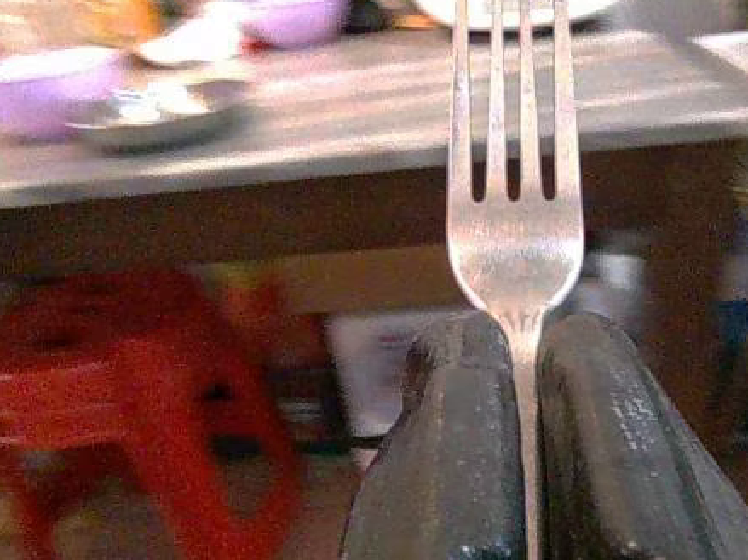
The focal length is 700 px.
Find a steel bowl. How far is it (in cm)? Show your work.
Location: (133, 128)
Edge pixels: (77, 132), (244, 99)
Apparent size = sqrt((244 - 77)^2 + (132 - 99)^2) = 170 px
Physical size: about 14.2 cm
Depth = focal length * physical size / apparent size = 700 * 14.2 / 170 = 58.5 cm
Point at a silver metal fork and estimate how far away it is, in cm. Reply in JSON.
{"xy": [517, 251], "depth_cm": 11.6}
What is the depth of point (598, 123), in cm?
52.1
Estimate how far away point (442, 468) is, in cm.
6.3
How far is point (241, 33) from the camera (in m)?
0.986
